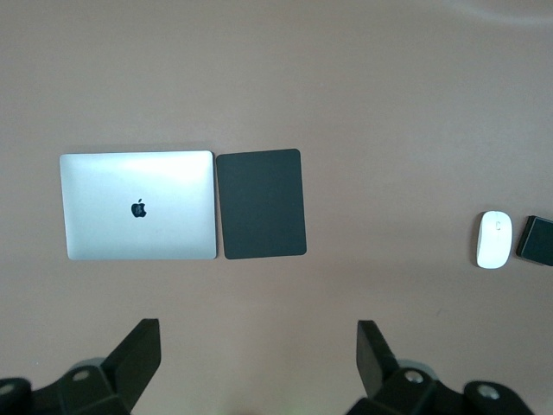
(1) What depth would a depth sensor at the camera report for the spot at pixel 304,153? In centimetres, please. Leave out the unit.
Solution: 64.7
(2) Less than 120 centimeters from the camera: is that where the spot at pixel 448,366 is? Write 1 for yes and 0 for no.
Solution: 1
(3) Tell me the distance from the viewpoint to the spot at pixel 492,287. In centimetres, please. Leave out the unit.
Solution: 66.7
